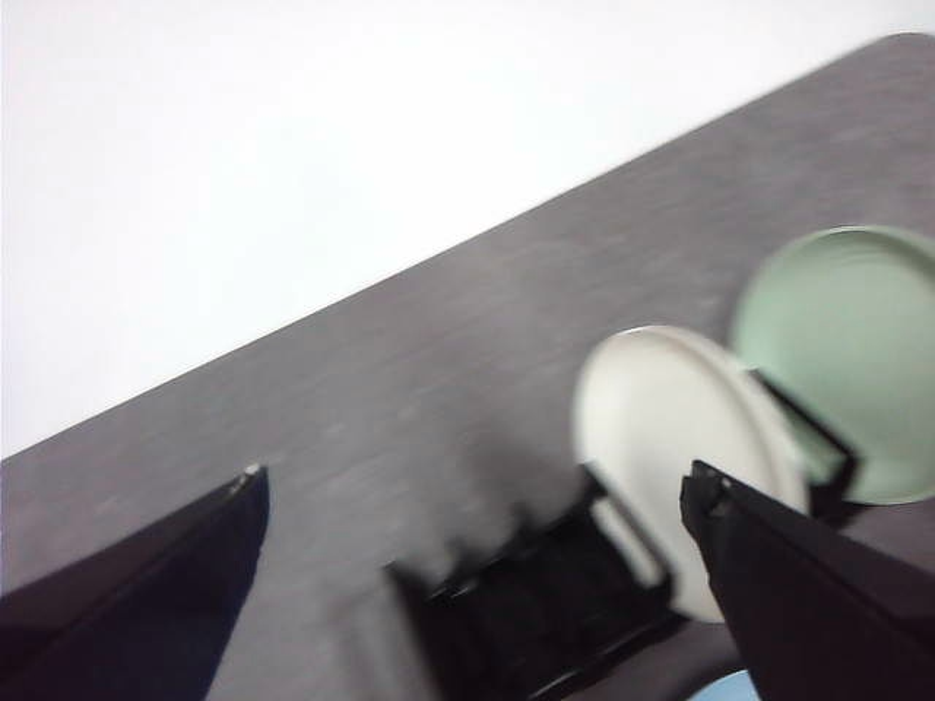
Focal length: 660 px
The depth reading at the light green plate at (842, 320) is 0.522 metres.
